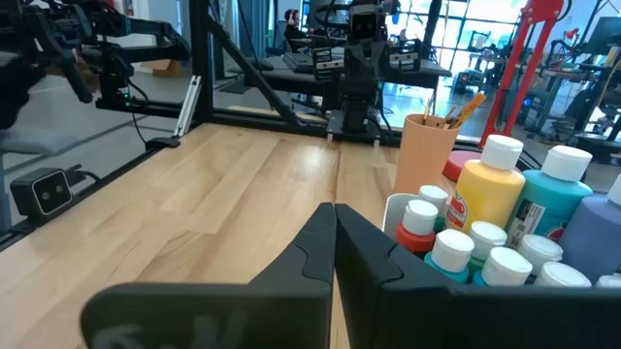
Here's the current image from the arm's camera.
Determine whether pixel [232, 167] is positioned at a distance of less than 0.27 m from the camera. No
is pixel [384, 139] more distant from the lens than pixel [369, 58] Yes
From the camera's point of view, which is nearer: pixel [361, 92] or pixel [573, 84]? pixel [361, 92]
